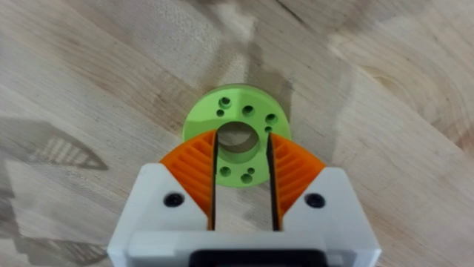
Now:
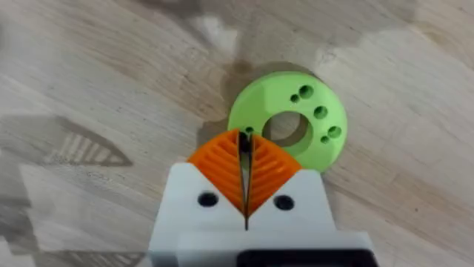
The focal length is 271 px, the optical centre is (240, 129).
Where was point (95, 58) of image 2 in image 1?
[78, 73]
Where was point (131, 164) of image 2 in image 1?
[106, 167]
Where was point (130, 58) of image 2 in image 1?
[109, 76]
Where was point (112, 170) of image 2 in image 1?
[89, 171]
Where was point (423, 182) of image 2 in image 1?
[370, 206]
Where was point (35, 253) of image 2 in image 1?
[16, 237]
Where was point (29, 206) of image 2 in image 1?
[13, 197]
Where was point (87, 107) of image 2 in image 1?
[68, 115]
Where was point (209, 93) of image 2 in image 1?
[180, 112]
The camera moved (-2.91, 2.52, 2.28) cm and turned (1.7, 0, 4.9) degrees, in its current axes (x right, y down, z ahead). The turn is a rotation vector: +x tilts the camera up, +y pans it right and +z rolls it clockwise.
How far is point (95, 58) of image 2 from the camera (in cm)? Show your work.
Same point in image 1: (78, 73)
Lens distortion: small
Without the rotation = (78, 73) rotated by (-1.7, 0, -4.9) degrees = (75, 95)
Parallax in y = 95 − 58 = 37 px
Pixels from centre = 95 − 129 = -34 px
Depth = (focal length × move down − pixels from centre × move ahead) ÷ parallax = (271 × 2.52 − (-34) × 2.28) ÷ 37 = (682.92 − (-77.52)) ÷ 37 = 760.44 ÷ 37 = 20.6 cm
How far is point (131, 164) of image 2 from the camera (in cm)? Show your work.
Same point in image 1: (106, 167)
Lens distortion: small
Without the rotation = (106, 167) rotated by (-1.7, 0, -4.9) degrees = (109, 187)
Parallax in y = 187 − 164 = 23 px
Pixels from centre = 187 − 129 = 58 px
Depth = (focal length × move down − pixels from centre × move ahead) ÷ parallax = (271 × 2.52 − 58 × 2.28) ÷ 23 = (682.92 − 132.24) ÷ 23 = 550.68 ÷ 23 = 23.9 cm
